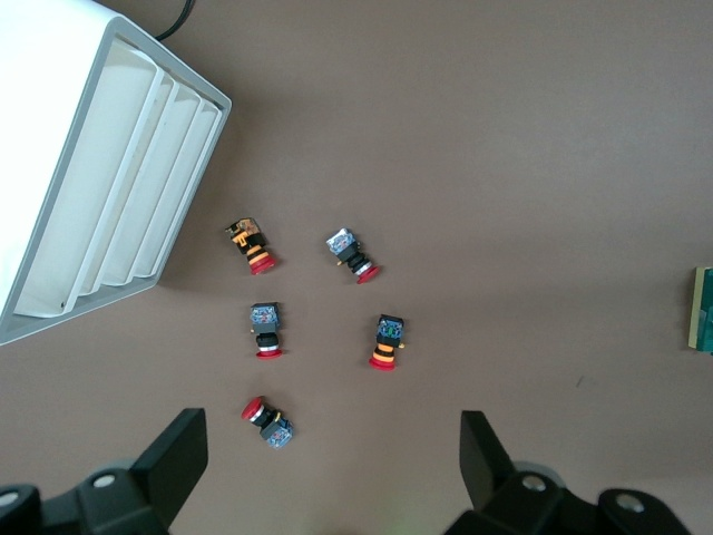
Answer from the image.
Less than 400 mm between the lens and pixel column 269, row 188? no
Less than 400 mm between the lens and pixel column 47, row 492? no
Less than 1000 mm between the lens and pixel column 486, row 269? yes
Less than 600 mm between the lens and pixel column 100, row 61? yes
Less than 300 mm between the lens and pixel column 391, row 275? no
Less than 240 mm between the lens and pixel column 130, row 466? yes
